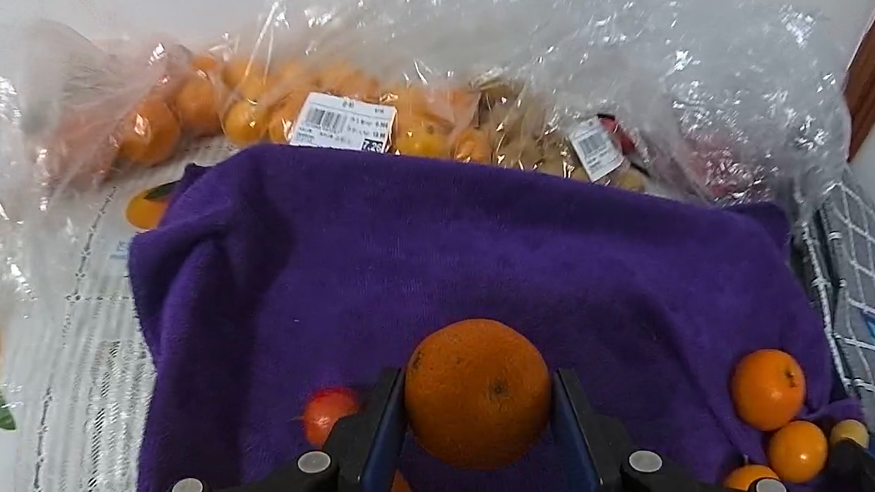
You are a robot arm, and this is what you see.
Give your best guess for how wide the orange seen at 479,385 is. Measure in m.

roughly 0.04 meters

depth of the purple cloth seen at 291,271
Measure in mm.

Somewhere near 184 millimeters.

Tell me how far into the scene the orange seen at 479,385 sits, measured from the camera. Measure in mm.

Close to 103 millimeters.

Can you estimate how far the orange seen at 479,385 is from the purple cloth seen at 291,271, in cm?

It's about 12 centimeters.

